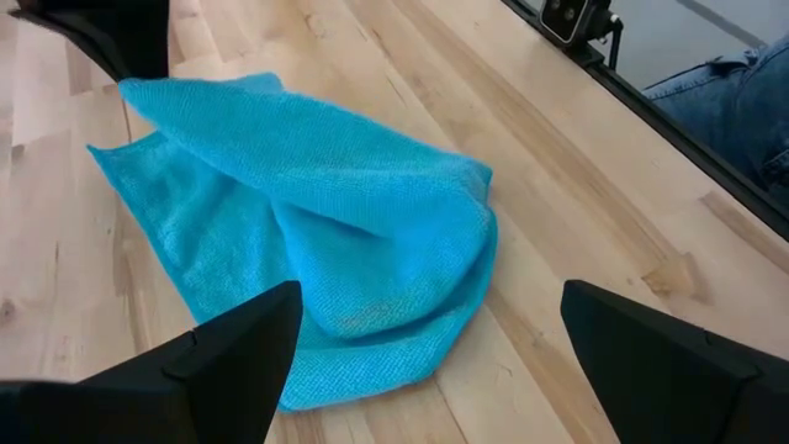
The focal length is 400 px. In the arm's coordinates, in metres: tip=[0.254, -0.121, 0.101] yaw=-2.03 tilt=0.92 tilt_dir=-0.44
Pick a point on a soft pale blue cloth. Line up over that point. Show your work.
Soft pale blue cloth: pixel (277, 191)
Spot straight below the gripper: (424, 381)
Error right in the picture ≈ -0.082 m
Error up in the picture ≈ 0.097 m
Picture right, in the arm's axes = (cos(yaw), sin(yaw)) = (cos(-2.03), sin(-2.03)) = (-0.443, -0.896)
Picture up, in the arm's axes = (-sin(yaw), cos(yaw)) = (0.896, -0.443)
Move = error right × picture right + error up × picture up = -0.082 × (-0.443, -0.896) + 0.097 × (0.896, -0.443) = (0.123, 0.031) m
Goal = tip + move = (0.254, -0.121) + (0.123, 0.031) = (0.377, -0.090) m
Length of the move = √(0.123² + 0.031²) = 0.127 m
Already lined up (within 0.02 m)? 0.127 ≥ 0.02, so no
